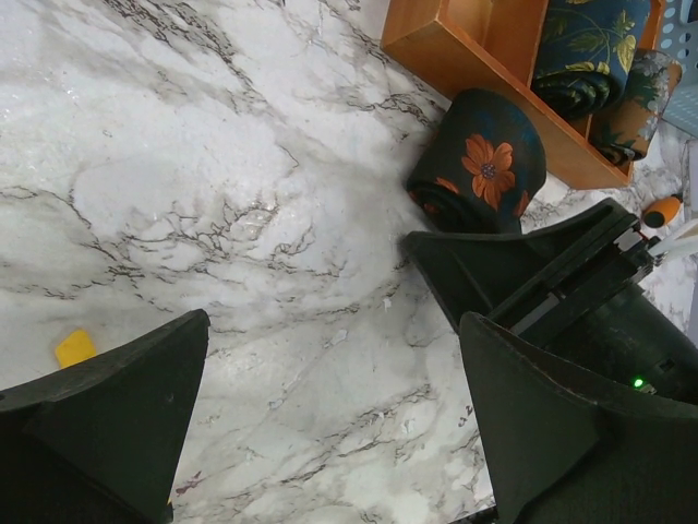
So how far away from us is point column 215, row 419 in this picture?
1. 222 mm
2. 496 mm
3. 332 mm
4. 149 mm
1.

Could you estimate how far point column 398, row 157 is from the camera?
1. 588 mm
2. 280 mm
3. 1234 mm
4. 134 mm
2.

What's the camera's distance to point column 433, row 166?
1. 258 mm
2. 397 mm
1.

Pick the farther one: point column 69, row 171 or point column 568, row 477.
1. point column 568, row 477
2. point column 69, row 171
2.

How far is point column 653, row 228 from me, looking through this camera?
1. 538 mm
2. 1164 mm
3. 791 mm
1.

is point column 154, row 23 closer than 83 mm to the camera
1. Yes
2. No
2.

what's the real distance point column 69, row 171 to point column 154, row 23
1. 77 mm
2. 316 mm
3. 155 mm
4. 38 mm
1.

